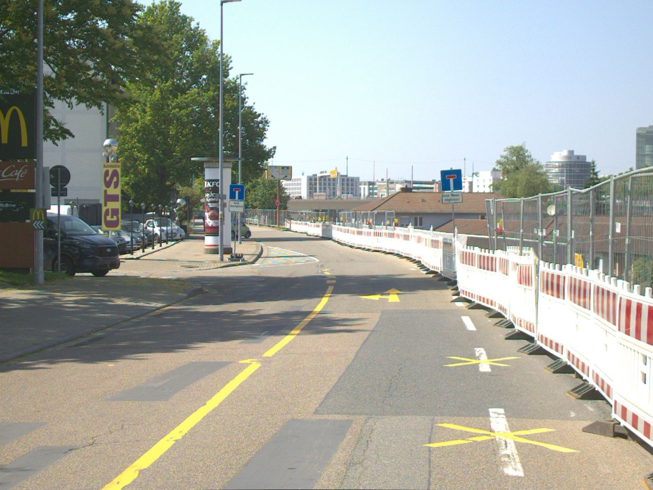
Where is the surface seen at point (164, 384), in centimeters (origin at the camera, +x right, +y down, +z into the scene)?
(-156, 134, 1348)

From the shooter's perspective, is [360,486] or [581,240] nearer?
[360,486]

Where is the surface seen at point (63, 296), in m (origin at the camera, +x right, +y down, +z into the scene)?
(-5.32, 1.03, 28.20)

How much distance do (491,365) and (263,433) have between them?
5.30m

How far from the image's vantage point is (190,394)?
1270 centimetres

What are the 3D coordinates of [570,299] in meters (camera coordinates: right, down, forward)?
(2.59, 0.58, 14.87)

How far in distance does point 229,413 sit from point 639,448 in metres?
3.33

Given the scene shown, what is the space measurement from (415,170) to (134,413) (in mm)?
28457

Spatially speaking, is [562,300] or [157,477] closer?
[157,477]

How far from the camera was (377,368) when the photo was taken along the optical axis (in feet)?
48.2

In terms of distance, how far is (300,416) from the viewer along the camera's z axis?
36.4ft

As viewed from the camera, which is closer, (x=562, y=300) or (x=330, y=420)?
(x=330, y=420)

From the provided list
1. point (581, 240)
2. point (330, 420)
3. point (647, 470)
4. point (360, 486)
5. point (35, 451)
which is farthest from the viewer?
point (581, 240)

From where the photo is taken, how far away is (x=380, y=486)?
8.20 meters

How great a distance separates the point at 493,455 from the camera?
30.2 ft

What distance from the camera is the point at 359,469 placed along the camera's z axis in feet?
29.1

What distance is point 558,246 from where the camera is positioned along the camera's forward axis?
2009 cm

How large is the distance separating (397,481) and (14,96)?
2546 cm

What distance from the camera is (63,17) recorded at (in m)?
33.3

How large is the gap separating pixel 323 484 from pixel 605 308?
467 centimetres

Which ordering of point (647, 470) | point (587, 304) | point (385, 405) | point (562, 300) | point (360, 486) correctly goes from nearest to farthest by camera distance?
1. point (360, 486)
2. point (647, 470)
3. point (385, 405)
4. point (587, 304)
5. point (562, 300)

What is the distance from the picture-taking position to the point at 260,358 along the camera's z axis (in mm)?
16116

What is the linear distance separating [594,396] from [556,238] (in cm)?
866
